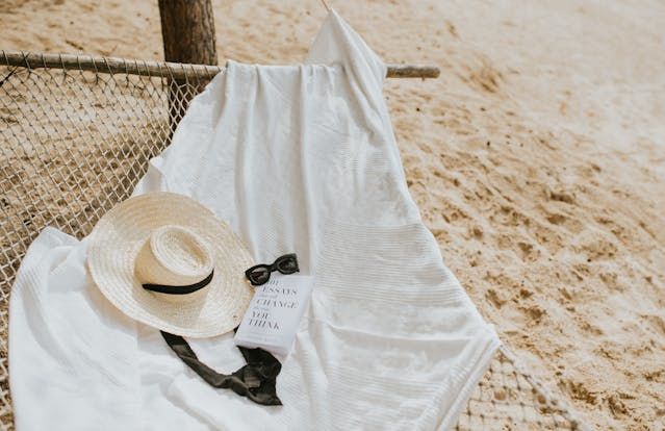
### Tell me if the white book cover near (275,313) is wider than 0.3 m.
no

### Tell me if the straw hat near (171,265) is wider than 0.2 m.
yes

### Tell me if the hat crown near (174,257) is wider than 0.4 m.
no

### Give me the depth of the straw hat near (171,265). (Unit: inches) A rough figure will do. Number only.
81

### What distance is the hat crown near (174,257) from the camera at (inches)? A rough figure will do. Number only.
83

